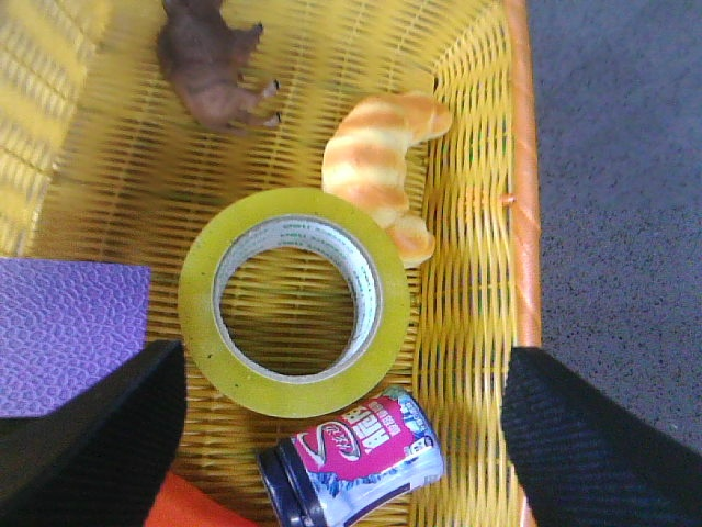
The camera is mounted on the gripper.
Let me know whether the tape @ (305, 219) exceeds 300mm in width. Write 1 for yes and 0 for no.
0
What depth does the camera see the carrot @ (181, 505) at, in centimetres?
About 24.0cm.
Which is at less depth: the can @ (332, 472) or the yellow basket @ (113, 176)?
The can.
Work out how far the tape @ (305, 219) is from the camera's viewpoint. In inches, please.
About 10.8in.
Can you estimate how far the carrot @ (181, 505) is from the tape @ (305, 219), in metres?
About 0.143m.
